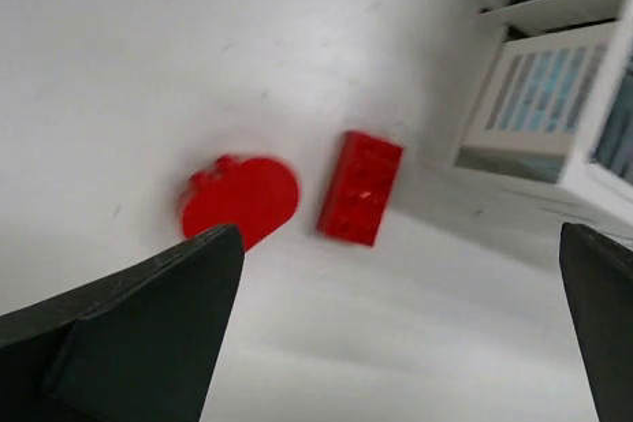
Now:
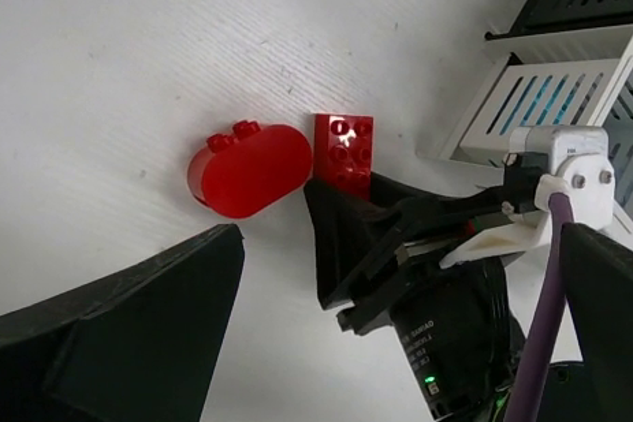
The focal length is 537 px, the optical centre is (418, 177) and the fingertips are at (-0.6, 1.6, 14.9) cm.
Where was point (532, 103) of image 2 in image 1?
[533, 86]
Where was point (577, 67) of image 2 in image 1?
[578, 37]
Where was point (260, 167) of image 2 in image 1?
[244, 201]
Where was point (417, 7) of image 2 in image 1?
out of view
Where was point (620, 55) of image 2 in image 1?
[623, 17]
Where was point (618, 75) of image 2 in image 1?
[624, 42]
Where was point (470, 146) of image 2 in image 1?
[474, 146]
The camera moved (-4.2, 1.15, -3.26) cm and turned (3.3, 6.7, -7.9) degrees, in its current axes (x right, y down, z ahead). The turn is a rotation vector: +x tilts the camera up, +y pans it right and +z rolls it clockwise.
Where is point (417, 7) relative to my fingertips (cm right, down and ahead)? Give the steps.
Same point in image 1: out of view, so can't triangulate
Estimated depth ≈ 36.3 cm
Right of the camera = (x - centre x) * depth / focal length = (417 - 418) * 36.3 / 537 = -0.1 cm
Down from the camera = (y - centre y) * depth / focal length = (7 - 177) * 36.3 / 537 = -11.5 cm
From the fingertips = (right, down, depth) - fingertips = (-0.1, -11.5, 36.3) - (-0.6, 1.6, 14.9) = (0.5, -13.1, 21.4) cm
Between the fingers? no
